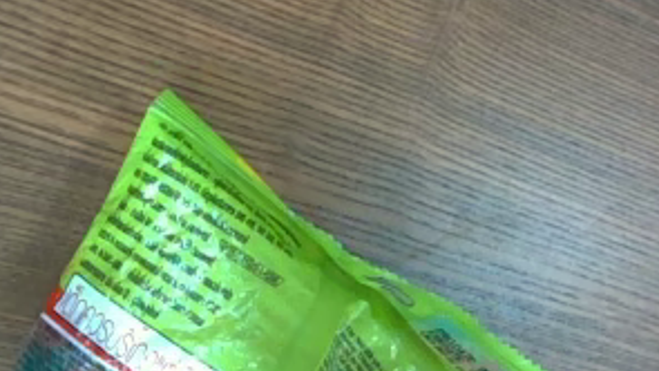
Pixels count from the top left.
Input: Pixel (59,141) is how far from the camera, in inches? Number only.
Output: 7.8
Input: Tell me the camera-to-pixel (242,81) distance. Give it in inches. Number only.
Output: 8.5
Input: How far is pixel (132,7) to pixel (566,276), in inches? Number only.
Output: 7.2
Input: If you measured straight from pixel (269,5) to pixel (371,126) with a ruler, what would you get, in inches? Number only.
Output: 2.0
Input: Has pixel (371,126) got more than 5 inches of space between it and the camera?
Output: yes
